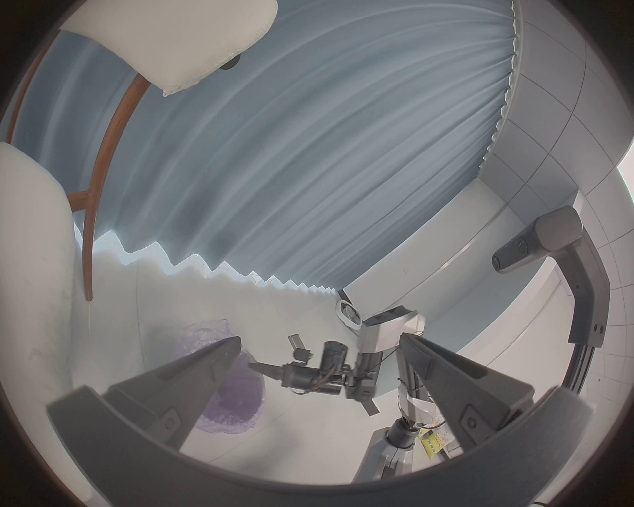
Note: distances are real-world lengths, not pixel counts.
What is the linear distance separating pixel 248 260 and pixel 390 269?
1818mm

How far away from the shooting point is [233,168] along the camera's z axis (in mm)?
493

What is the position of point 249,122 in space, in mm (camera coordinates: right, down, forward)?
(-198, -395, 416)

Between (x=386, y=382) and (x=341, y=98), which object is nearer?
(x=341, y=98)

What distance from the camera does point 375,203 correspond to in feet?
3.52

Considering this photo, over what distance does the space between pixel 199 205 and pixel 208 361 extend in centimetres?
63.5

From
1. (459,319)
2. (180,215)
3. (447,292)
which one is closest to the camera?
(180,215)

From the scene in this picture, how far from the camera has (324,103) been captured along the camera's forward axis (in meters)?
0.42

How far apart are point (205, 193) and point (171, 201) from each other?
4.90 inches

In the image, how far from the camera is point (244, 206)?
668 millimetres

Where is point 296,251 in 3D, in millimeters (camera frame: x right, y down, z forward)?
(-125, -18, 1079)

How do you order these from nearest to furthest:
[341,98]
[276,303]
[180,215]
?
1. [341,98]
2. [180,215]
3. [276,303]

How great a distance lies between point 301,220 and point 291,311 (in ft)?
2.22

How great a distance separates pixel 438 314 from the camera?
71.55 inches

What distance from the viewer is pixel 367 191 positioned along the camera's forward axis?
0.94m

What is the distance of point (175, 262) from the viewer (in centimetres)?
59.8

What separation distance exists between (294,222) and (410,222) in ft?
4.57

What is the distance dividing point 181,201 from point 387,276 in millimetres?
2210

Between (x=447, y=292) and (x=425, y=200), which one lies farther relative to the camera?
(x=447, y=292)

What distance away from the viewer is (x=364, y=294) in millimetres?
2221

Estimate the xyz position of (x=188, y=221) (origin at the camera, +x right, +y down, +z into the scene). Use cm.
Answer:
(-47.7, -12.2, 54.5)

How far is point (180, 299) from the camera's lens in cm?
56.8

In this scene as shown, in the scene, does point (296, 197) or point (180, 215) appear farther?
point (296, 197)
